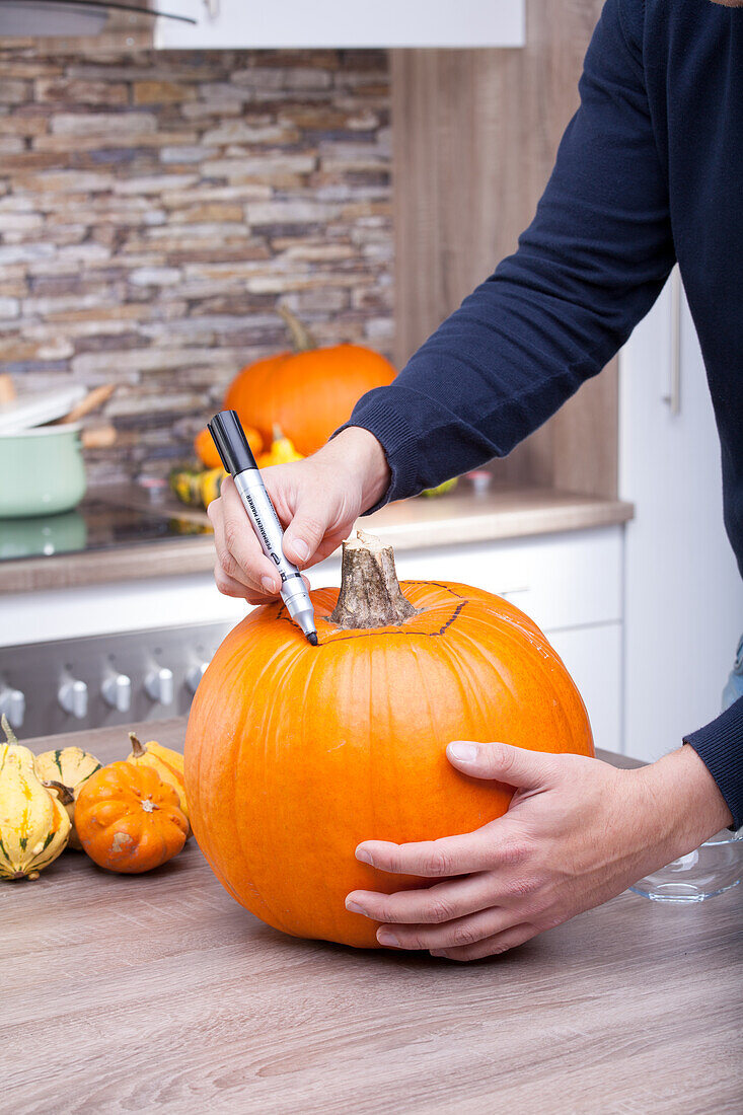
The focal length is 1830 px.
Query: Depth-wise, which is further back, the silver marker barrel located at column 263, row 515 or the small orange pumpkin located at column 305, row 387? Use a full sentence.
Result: Measured from the camera, the farther of the silver marker barrel located at column 263, row 515 and the small orange pumpkin located at column 305, row 387 is the small orange pumpkin.
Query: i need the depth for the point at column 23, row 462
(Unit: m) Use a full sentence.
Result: In this image, the depth of the point at column 23, row 462 is roughly 2.36m.
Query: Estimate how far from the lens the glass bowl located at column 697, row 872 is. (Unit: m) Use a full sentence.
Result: The range from the camera to the glass bowl located at column 697, row 872 is 1.24m.
